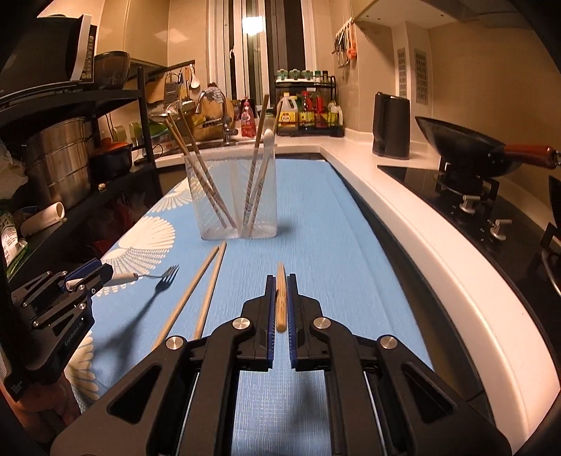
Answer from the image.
how far away is the surface at <311, 285> from the camera in this shot
Answer in cm. Answer in JSON. -> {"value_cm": 27.3}
How far from the surface at <230, 164> is the point at pixel <391, 127>, in cm? Answer in JSON. -> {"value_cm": 64.0}
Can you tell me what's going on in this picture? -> A gripper is working in a kitchen over a table with a blue cloth, where thin wooden sticks lie near a clear container holding more sticks, while another gripper at the left holds a fork.
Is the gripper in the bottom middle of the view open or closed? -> It is nearly closed, with its fingers around a thin wooden stick.
